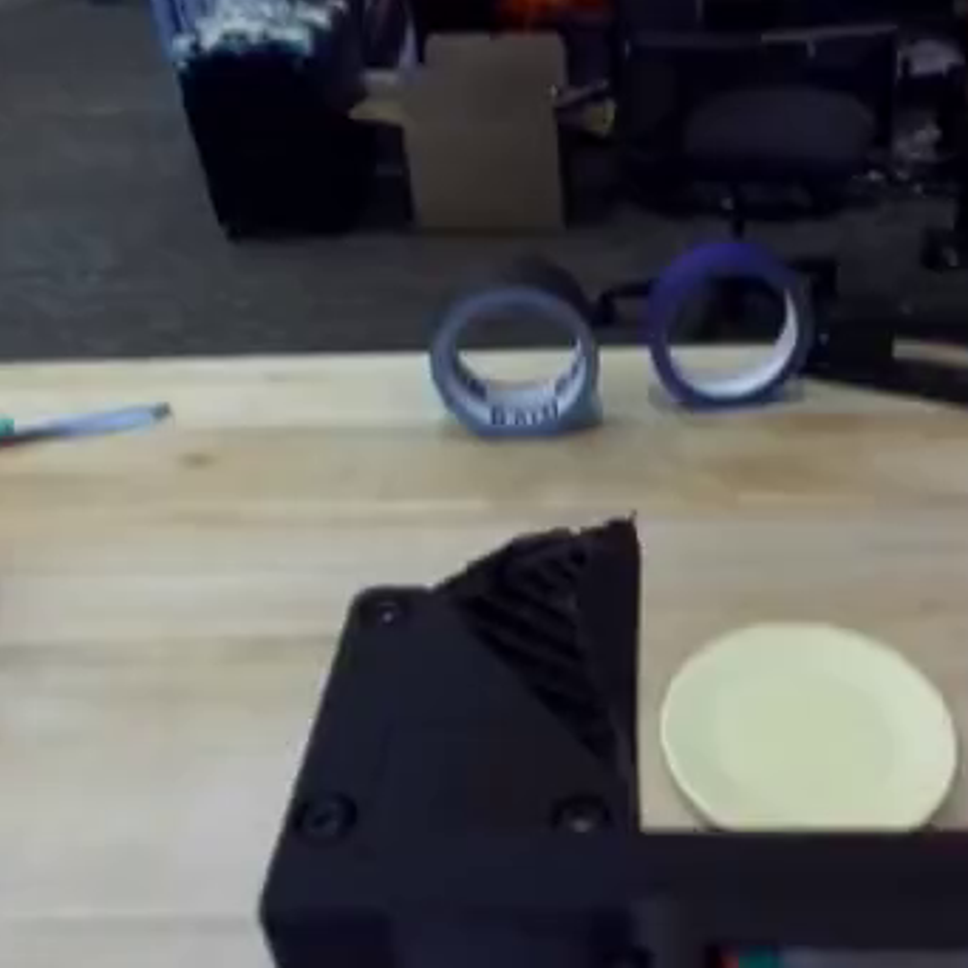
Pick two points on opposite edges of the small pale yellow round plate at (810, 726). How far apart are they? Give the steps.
True span ≈ 11.6 cm
Edge pixels: (658, 727), (952, 727)
Span in the image = 952 − 658 = 294 px
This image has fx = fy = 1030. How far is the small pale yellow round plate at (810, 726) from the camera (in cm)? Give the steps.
Depth = focal length × true span ÷ span in the image = 1030 × 11.6 ÷ 294 = 40.6 cm
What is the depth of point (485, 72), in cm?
297.0
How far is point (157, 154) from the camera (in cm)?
394.3
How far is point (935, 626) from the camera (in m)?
0.465
